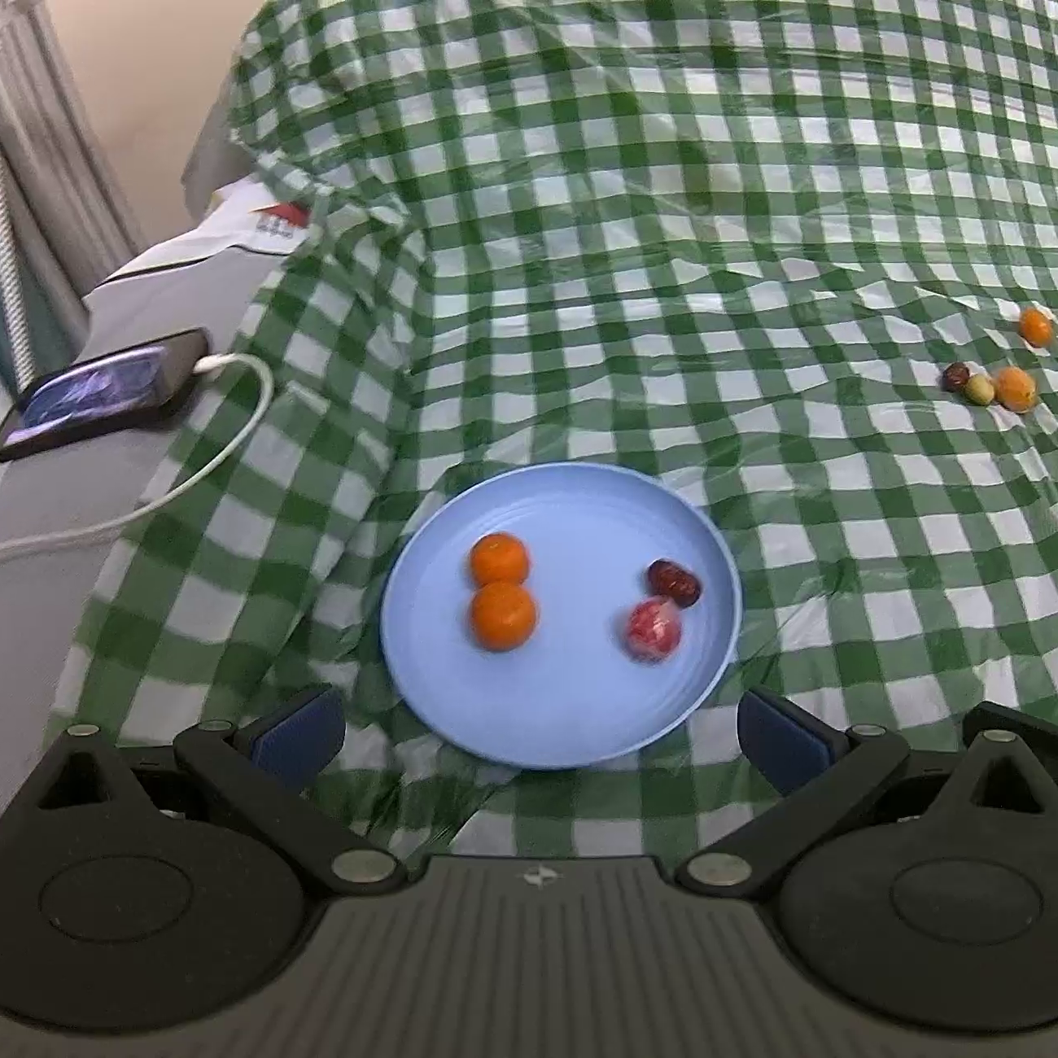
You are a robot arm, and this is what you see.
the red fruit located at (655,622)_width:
3.0 centimeters
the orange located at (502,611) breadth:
3.7 centimeters
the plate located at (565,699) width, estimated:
20.0 centimeters
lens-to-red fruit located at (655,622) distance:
31.2 centimeters
